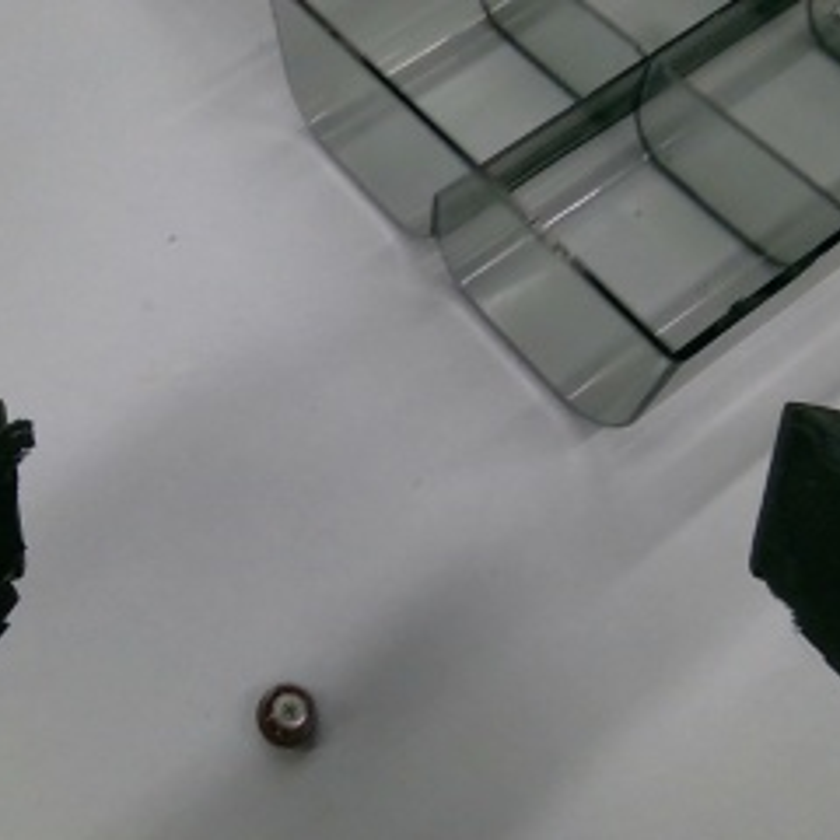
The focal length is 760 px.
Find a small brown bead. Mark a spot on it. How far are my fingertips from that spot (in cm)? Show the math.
Where the fingertips would meet: at (404, 433), depth ≈ 11.2 cm
Small brown bead: at (288, 715), depth ≈ 14.6 cm
Ahead = object depth − fingertip depth = 14.6 − 11.2 = 3.4 cm
Right of the fingertips ≈ -1.9 cm
Down from the fingertips ≈ 5.5 cm
Distance = √(ahead² + right² + down²) = √(3.4² + (-1.9)² + 5.5²) = 6.7 cm
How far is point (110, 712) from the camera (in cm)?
15.4
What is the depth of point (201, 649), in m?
0.157
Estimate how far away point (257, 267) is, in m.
0.190
